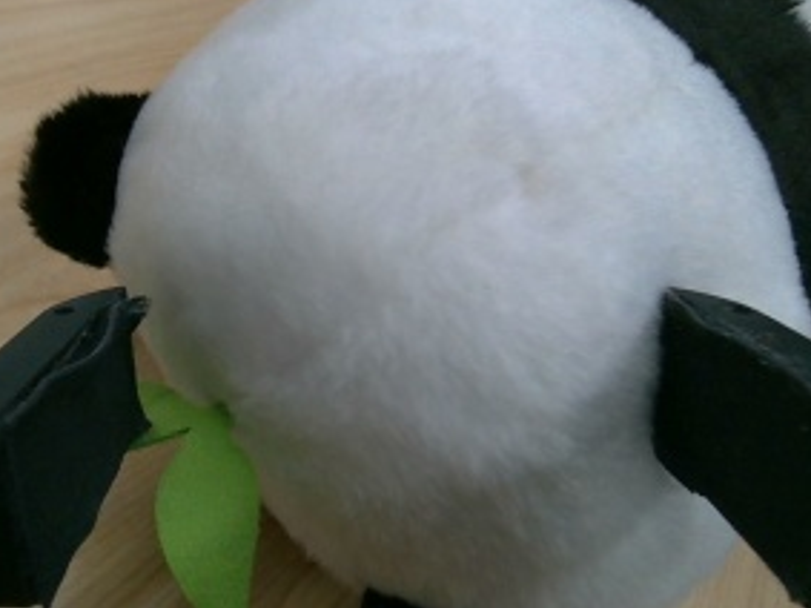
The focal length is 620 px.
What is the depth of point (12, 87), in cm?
20.3
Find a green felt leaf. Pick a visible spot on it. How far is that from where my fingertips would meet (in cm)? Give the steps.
Where the fingertips would meet: at (379, 324), depth ≈ 11.2 cm
Green felt leaf: at (204, 520), depth ≈ 11.9 cm
Forward = object depth - fingertip depth = 11.9 - 11.2 = 0.7 cm
Right of the fingertips ≈ -3.3 cm
Down from the fingertips ≈ 3.8 cm
Straight-line distance = √(forward² + right² + down²) = √(0.7² + (-3.3)² + 3.8²) = 5.1 cm
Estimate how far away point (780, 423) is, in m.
0.068
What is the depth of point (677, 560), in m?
0.112
